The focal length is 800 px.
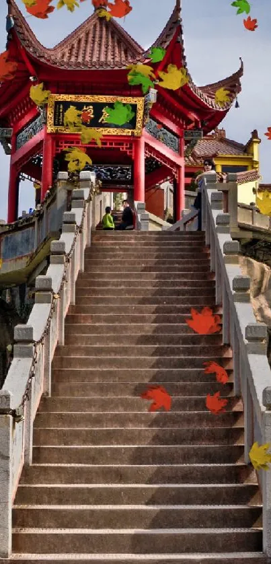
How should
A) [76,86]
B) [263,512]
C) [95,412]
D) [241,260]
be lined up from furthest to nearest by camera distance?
[76,86] > [241,260] > [95,412] > [263,512]

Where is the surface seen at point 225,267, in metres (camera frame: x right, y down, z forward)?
(1.11, -0.18, 9.78)

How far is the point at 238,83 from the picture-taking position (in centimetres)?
2152

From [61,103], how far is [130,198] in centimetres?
509

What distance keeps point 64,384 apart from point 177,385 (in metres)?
1.24

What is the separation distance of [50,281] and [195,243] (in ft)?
14.2

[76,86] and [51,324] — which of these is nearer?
[51,324]

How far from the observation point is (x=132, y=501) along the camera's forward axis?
7.10m

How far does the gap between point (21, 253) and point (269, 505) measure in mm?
9881

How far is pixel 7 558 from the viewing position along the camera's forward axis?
6.40 meters

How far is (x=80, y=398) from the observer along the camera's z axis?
848 cm

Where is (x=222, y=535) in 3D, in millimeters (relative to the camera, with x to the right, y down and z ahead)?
(730, 2114, 6648)

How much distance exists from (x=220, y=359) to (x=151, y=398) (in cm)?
120

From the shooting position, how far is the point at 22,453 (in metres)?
7.36

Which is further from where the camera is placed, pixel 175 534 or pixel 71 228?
pixel 71 228

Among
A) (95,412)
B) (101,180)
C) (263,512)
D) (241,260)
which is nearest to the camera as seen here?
(263,512)

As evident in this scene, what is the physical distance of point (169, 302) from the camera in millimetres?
10852

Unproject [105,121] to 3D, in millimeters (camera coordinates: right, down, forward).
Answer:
(-698, -3782, 18781)

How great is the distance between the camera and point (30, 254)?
15.1 metres

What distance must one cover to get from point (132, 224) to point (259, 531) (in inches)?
511

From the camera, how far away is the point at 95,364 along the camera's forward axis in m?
9.21

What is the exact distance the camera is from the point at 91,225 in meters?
13.5
